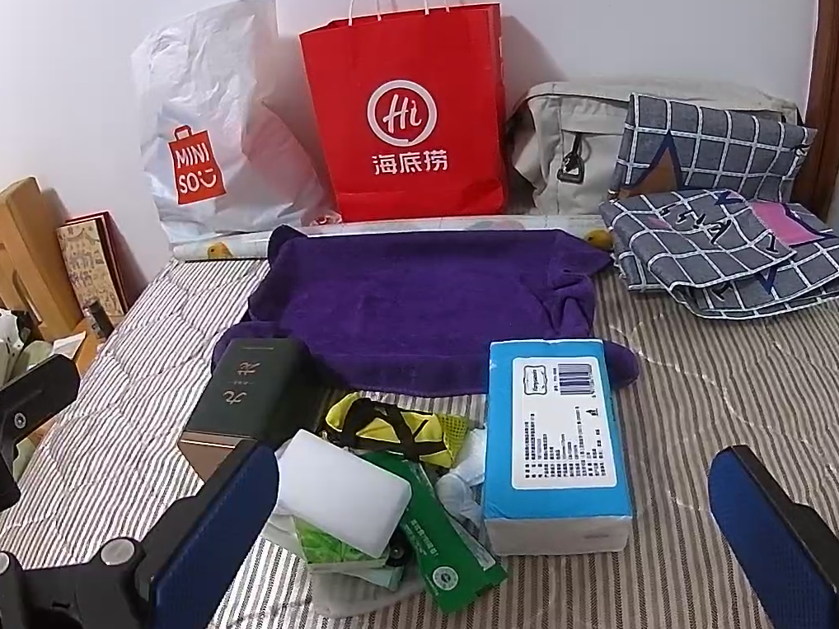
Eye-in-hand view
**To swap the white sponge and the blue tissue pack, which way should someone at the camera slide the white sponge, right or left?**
right

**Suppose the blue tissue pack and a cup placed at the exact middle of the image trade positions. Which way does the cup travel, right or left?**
right

